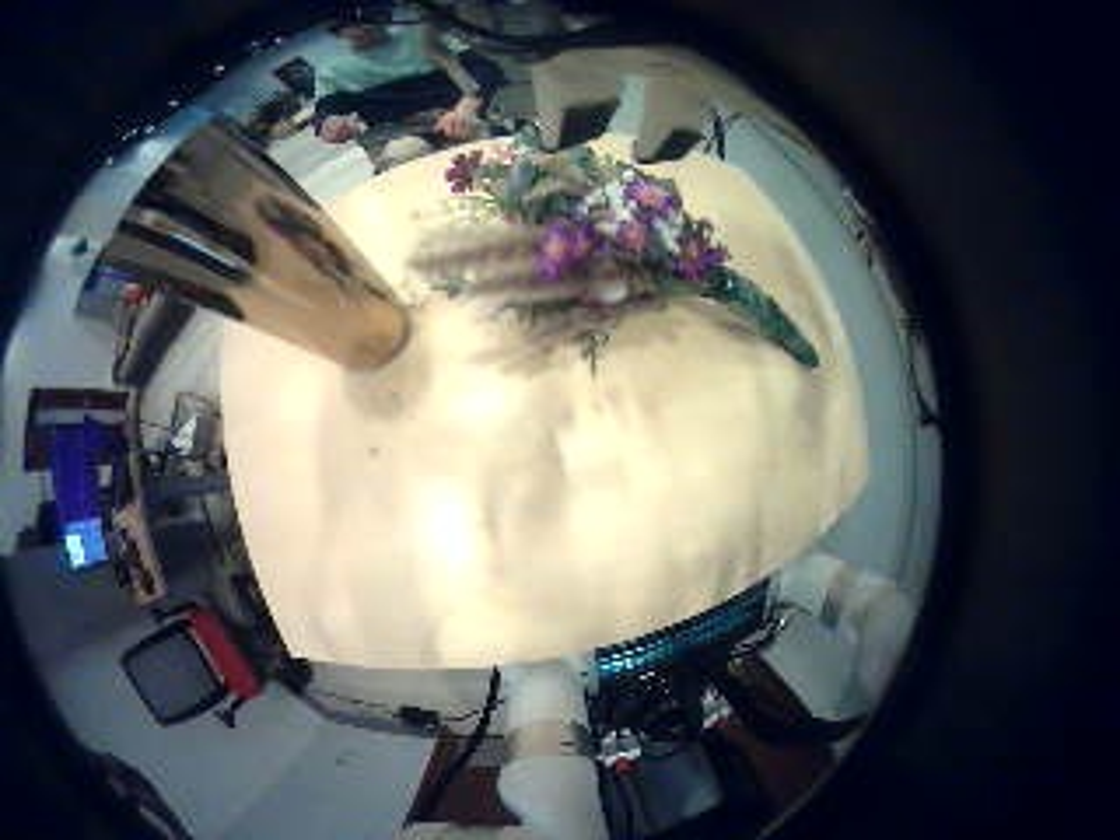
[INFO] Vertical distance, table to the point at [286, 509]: 0 cm
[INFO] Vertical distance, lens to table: 26 cm
